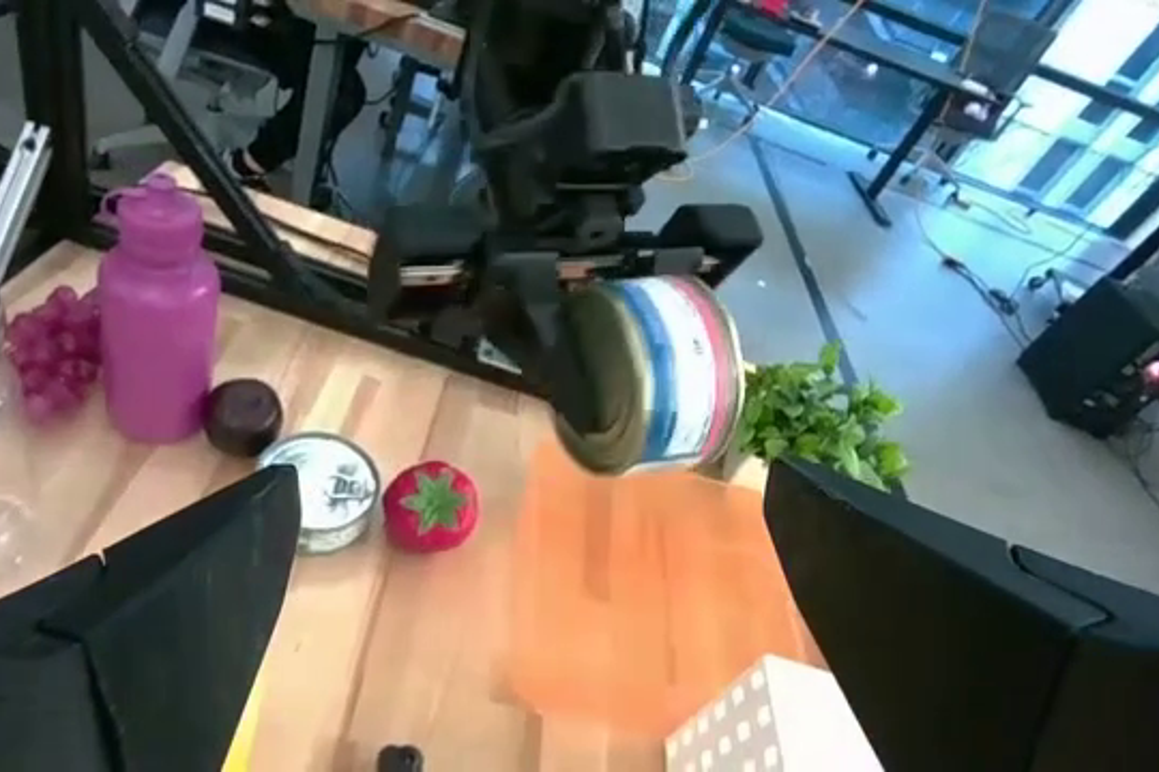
The strawberry near column 432, row 494 — how wide is it in reality (metres)? A rough figure will do. Return JSON. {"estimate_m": 0.06}
